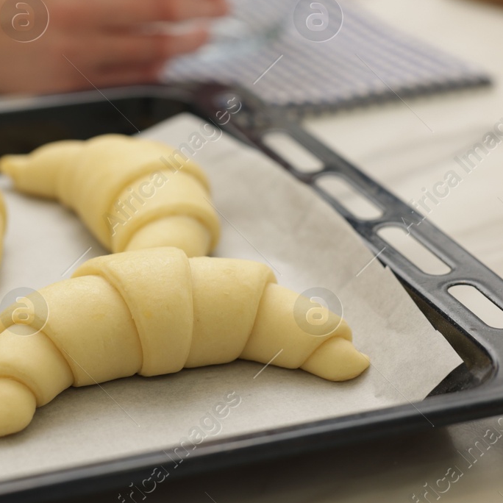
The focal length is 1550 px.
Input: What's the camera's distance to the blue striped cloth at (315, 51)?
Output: 0.865m
